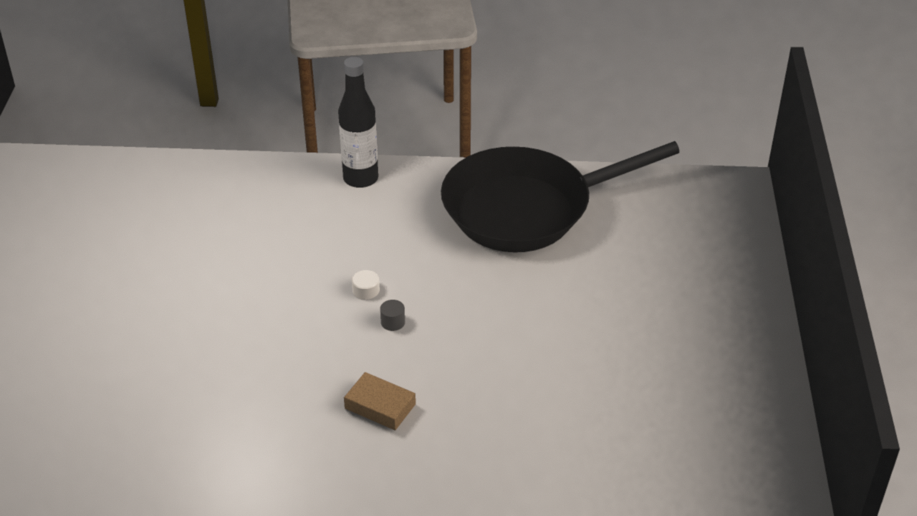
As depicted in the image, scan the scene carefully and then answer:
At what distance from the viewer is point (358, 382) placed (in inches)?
75.94

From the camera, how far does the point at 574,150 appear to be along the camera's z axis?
3615 mm

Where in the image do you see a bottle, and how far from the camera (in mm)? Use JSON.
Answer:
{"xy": [357, 129], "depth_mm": 2204}

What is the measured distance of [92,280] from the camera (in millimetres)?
2120

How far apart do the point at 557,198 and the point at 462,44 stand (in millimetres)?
1024

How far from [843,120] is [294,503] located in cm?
239.5

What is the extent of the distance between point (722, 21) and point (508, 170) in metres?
1.987

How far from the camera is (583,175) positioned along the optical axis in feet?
7.355

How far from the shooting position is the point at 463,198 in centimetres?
226.0

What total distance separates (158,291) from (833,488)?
3.387ft

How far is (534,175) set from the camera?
2.298 m

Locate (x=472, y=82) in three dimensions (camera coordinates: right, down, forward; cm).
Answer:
(3.9, -49.5, 384.7)

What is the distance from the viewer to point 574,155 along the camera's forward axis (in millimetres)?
3601

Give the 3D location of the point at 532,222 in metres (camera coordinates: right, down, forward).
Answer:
(0.120, -0.057, 2.215)

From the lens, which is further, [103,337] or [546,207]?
[546,207]

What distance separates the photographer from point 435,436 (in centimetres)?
188.8

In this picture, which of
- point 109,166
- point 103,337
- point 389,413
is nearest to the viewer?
point 389,413

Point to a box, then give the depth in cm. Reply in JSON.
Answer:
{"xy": [380, 400], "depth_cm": 190.3}

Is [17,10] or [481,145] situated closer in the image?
[481,145]
